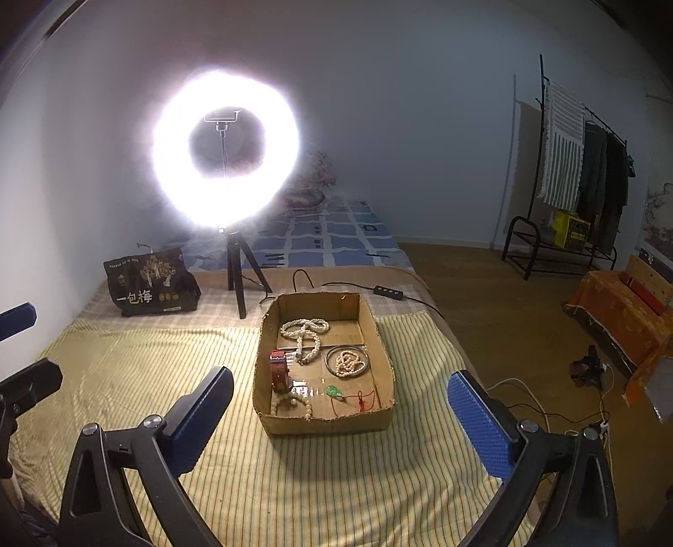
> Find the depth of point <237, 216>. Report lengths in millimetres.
About 475 mm from the camera.
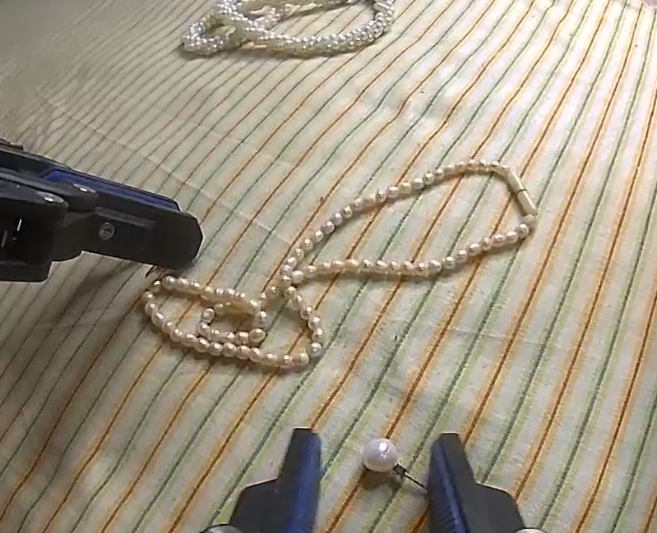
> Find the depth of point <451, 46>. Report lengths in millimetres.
About 213 mm from the camera.
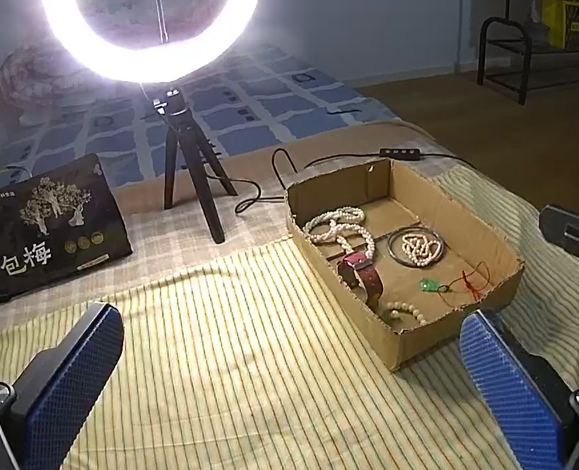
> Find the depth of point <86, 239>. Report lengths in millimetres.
About 488 mm from the camera.
